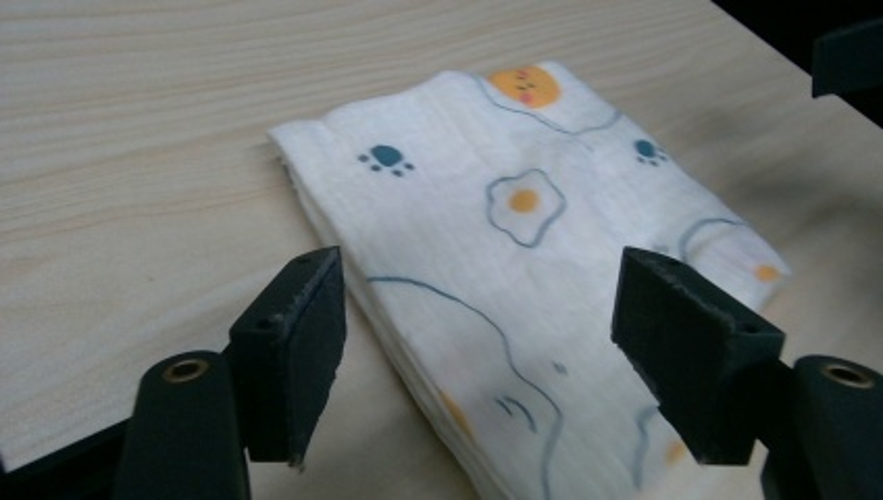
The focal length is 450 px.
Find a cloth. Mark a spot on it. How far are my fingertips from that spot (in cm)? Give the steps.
Where the fingertips would meet: pixel (480, 280), depth ≈ 11.4 cm
Cloth: pixel (482, 184), depth ≈ 16.0 cm
Ahead = object depth - fingertip depth = 16.0 - 11.4 = 4.6 cm
Right of the fingertips ≈ 0.5 cm
Down from the fingertips ≈ -3.1 cm
Total distance = √(ahead² + right² + down²) = √(4.6² + 0.5² + (-3.1)²) = 5.6 cm
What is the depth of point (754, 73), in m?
0.29
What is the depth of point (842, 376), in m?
0.06
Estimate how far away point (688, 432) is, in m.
0.07
